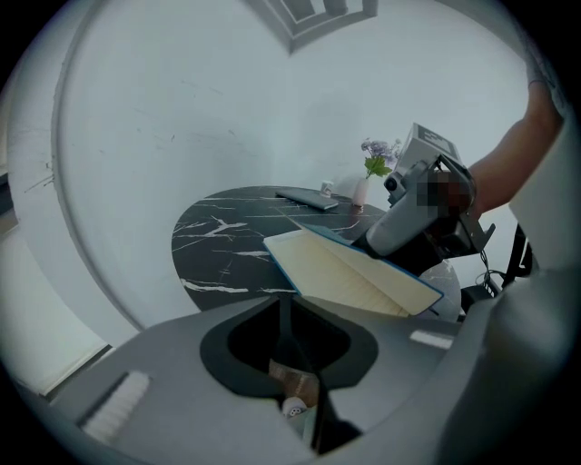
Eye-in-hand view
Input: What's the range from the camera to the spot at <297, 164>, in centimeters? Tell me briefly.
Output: Roughly 80.0 cm from the viewpoint.
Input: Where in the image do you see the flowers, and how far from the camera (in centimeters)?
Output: <375, 164>, 47.0 cm
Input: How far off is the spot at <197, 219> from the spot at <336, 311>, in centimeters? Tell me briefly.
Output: roughly 32.2 cm
